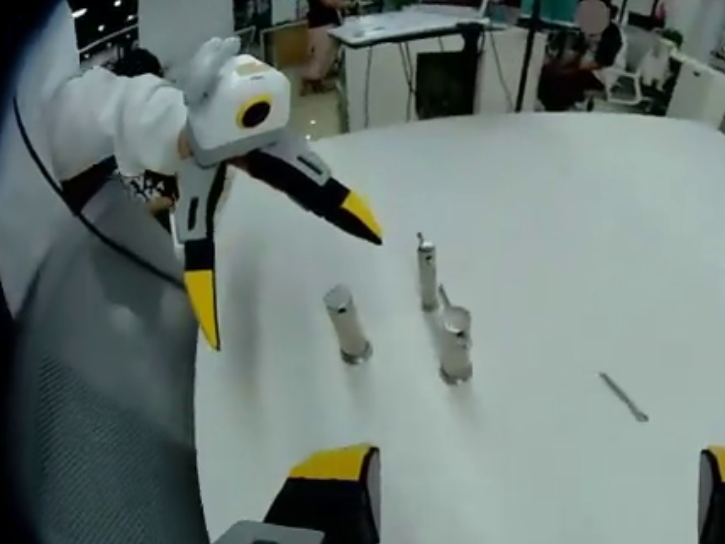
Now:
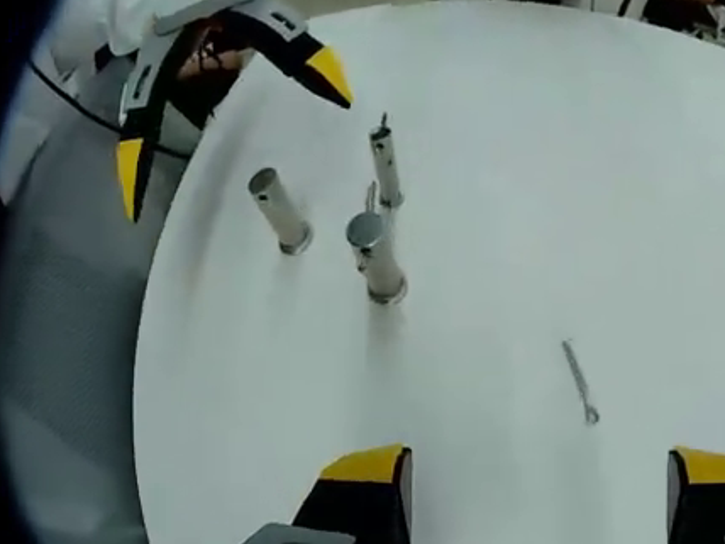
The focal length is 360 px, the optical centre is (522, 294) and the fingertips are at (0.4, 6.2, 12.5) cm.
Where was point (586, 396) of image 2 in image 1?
[633, 406]
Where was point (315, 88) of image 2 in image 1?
[349, 229]
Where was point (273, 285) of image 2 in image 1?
[348, 392]
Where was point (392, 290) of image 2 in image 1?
[467, 371]
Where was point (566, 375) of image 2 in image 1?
[611, 397]
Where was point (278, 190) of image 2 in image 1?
[351, 304]
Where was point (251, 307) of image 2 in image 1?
[331, 413]
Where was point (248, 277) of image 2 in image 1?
[315, 389]
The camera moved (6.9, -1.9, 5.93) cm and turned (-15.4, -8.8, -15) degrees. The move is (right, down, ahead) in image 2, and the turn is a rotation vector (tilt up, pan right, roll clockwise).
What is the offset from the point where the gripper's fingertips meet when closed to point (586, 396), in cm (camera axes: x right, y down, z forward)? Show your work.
In image 1: (633, 406)
Lens distortion: small
Without the rotation = (633, 406) rotated by (15.4, 8.8, 15) degrees = (667, 342)
Disparity in x = 667 − 586 = 81 px
Pixels from centre = 667 − 522 = 145 px
Depth = (focal length × move right − pixels from centre × move ahead) ÷ disparity = (360 × 6.9 − 145 × 5.93) ÷ 81 = (2484 − 859.85) ÷ 81 = 1624.15 ÷ 81 = 20.1 cm
Right of the camera ≈ 3.7 cm
Down from the camera ≈ 5.9 cm
Offset = (right, down, depth) − fingertips = (3.7, 5.9, 20.1) − (0.4, 6.2, 12.5) = (3.3, -0.3, 7.6) cm
If I closed now, would that point be between the fingertips? no
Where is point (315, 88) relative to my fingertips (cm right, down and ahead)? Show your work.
In image 1: (349, 229)
Lens distortion: too large to triangulate
Estimated depth ≈ 18.2 cm
Right of the camera ≈ -13.8 cm
Down from the camera ≈ -13.7 cm
Offset = (right, down, depth) − fingertips = (-13.8, -13.7, 18.2) − (0.4, 6.2, 12.5) = (-14.2, -19.9, 5.7) cm
If I closed now, would that point be between the fingertips? no
